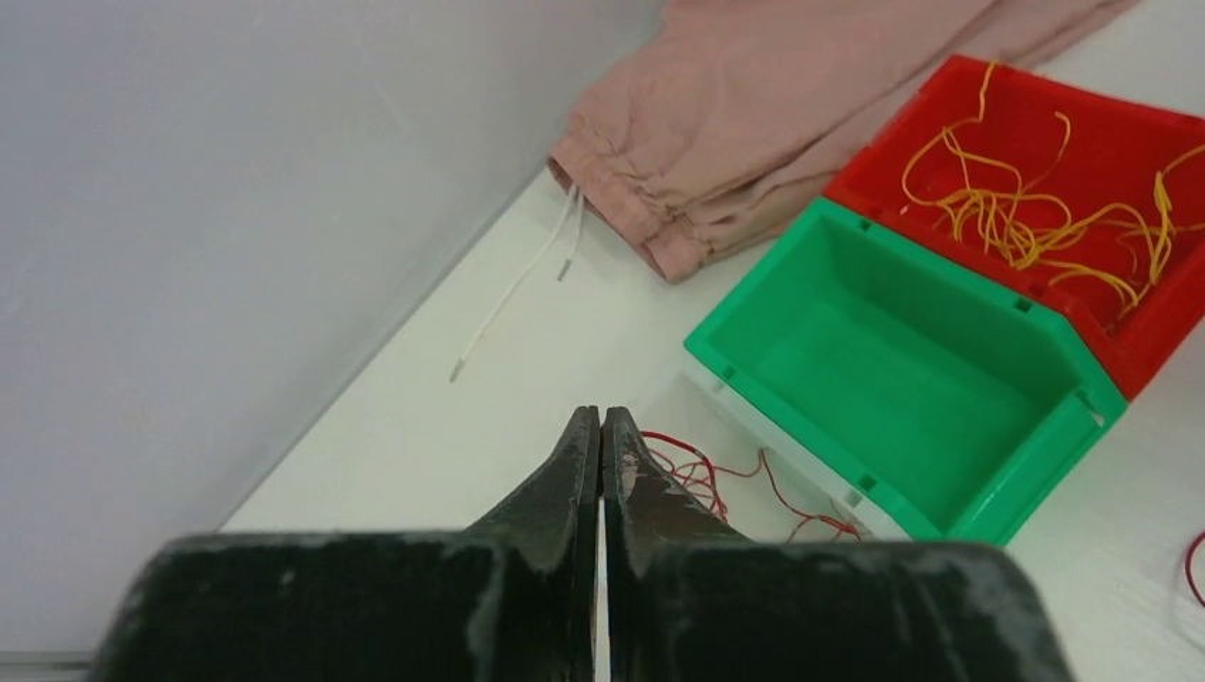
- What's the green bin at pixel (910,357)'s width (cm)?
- Approx. 12.0 cm.
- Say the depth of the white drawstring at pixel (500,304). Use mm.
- Approx. 532 mm.
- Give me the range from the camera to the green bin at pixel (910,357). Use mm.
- Approx. 371 mm.
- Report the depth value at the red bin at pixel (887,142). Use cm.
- Approx. 35.6 cm.
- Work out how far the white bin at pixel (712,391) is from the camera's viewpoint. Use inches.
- Approx. 13.1 in.
